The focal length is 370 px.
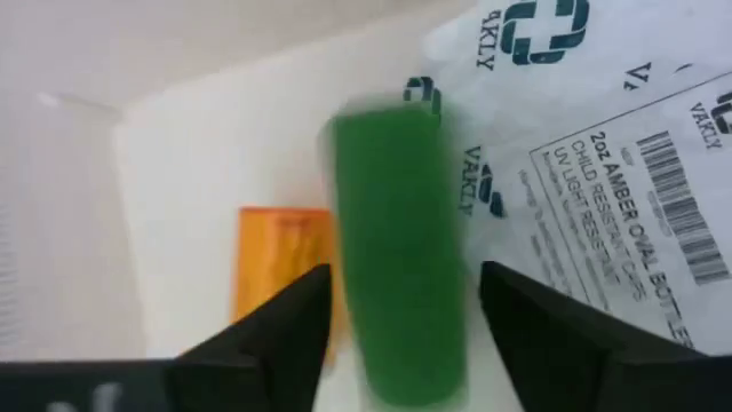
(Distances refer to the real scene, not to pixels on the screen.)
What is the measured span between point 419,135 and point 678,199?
0.072 m

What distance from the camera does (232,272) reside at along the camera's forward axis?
0.172 m

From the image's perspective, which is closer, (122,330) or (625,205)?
(625,205)

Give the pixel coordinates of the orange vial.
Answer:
[278,269]

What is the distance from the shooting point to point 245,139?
0.550 ft

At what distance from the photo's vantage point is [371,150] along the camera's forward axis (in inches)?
4.53

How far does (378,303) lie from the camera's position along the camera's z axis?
11.9 centimetres

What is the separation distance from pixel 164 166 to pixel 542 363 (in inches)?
7.03

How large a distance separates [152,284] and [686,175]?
0.215m

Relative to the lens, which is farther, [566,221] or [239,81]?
[239,81]

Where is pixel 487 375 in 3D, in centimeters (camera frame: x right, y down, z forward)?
(4.5, 6.2, 13.8)

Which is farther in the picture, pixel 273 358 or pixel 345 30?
pixel 345 30

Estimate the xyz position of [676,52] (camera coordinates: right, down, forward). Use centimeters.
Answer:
(8.1, -4.2, 9.6)

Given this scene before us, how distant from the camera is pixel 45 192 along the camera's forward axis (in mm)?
168

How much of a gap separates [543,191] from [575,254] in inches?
0.82

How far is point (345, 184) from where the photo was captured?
11.8 centimetres

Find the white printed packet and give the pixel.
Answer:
(594, 149)

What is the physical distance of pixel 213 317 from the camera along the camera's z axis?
6.91 inches

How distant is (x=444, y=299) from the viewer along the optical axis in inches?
4.75
